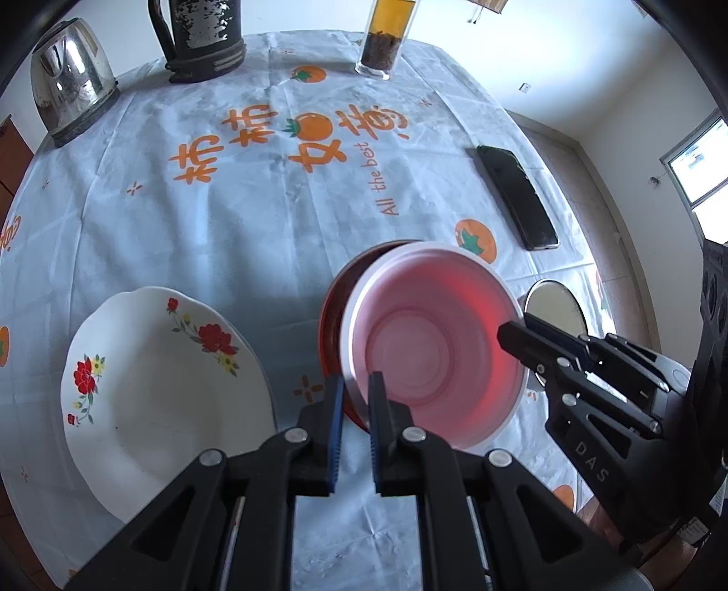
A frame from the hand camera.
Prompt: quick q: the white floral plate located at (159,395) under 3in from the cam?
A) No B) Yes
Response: A

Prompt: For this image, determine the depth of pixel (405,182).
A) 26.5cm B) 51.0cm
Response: A

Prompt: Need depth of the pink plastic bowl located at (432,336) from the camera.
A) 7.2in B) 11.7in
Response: A

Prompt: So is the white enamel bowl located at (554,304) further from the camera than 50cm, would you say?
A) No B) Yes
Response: A

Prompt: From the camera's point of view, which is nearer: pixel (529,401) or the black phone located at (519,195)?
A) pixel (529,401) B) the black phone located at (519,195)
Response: A

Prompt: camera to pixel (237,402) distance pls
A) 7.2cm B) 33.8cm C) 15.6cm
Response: C

